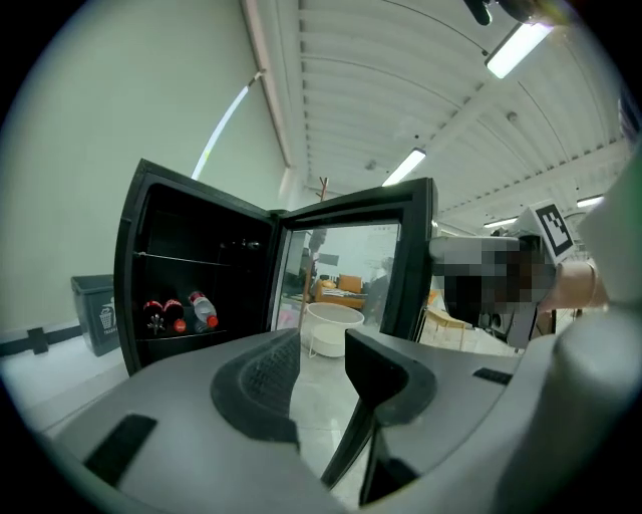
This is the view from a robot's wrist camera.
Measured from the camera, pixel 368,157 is 237.2cm away.
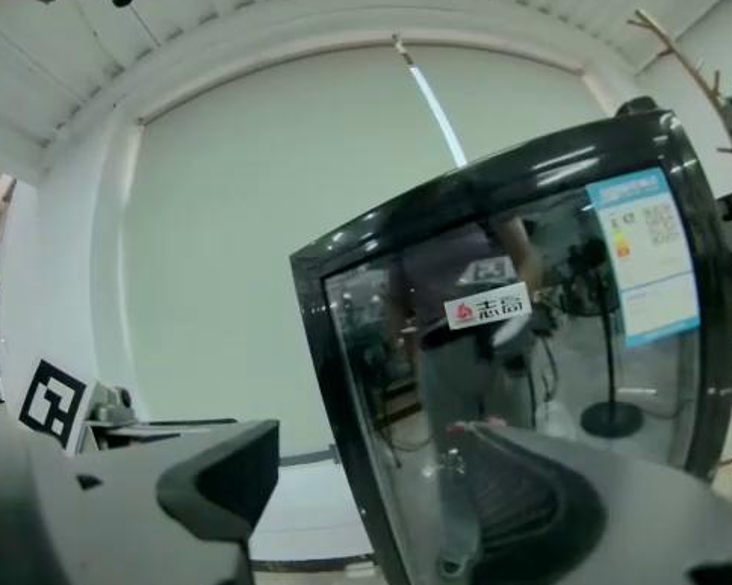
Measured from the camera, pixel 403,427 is 16.3cm away.
